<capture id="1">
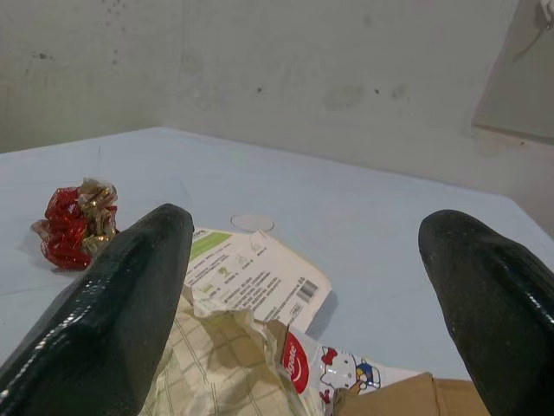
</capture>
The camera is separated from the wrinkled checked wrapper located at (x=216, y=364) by 5.9 inches.
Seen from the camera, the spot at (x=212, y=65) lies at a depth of 32.6 inches.
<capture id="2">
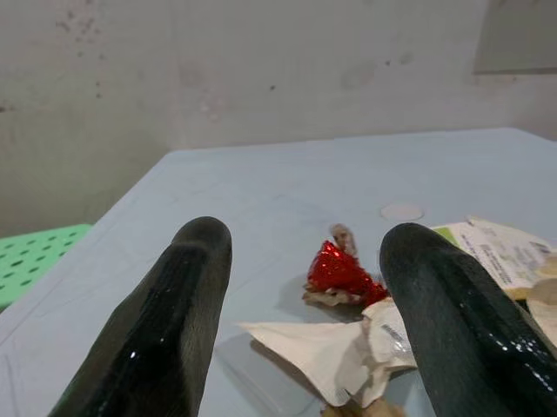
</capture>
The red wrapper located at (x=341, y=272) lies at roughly 9.8 inches from the camera.
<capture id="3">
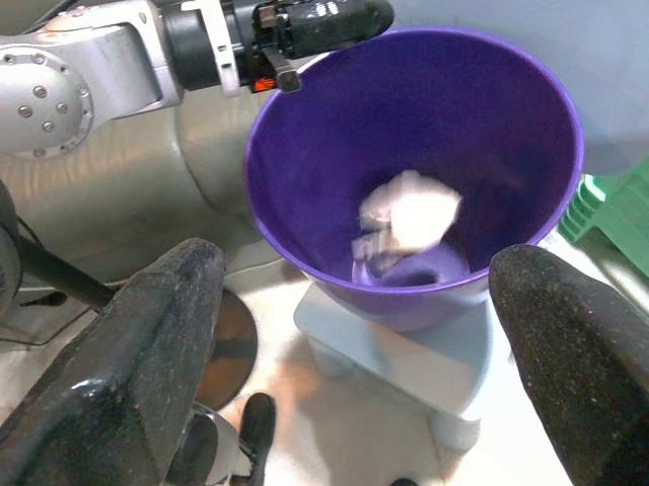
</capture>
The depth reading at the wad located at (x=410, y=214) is 20.8 inches.
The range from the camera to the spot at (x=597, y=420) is 2.5 inches.
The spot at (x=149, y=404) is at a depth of 2.5 inches.
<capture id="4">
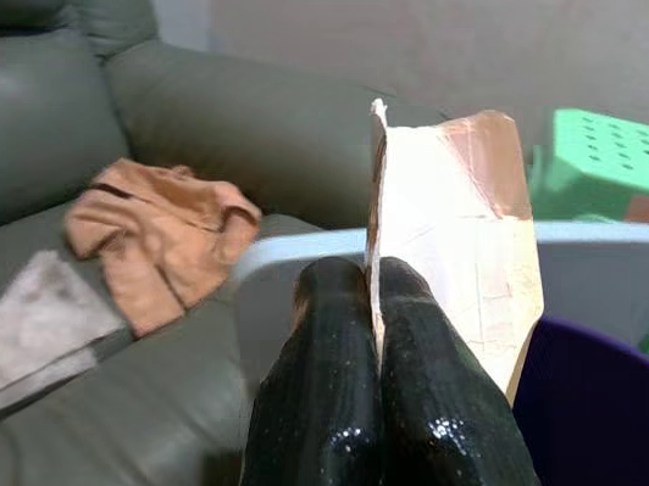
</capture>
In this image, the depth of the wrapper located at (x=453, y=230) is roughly 5.1 inches.
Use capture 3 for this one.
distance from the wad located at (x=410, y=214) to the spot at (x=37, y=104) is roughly 16.4 inches
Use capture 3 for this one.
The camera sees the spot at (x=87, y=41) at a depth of 7.6 inches.
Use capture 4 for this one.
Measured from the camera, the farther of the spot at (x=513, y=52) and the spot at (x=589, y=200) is the spot at (x=513, y=52).
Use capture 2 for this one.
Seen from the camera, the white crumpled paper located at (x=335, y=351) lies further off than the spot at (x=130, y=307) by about 5.7 inches.
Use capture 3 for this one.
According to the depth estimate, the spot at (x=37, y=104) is 7.7 inches from the camera.
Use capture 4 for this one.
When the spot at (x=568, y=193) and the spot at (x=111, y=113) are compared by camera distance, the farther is the spot at (x=111, y=113).
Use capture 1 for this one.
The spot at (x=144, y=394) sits 2.9 inches from the camera.
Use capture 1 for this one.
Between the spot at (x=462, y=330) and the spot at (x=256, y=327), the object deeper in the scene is the spot at (x=256, y=327).
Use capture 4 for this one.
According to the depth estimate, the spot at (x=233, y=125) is 29.9 inches from the camera.
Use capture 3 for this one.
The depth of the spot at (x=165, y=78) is 8.9 inches.
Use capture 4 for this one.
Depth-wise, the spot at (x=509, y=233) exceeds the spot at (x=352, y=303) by 2.3 inches.
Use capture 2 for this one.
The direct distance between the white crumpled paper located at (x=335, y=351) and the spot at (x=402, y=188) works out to 12.7 inches.
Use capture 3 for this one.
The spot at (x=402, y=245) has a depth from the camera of 21.1 inches.
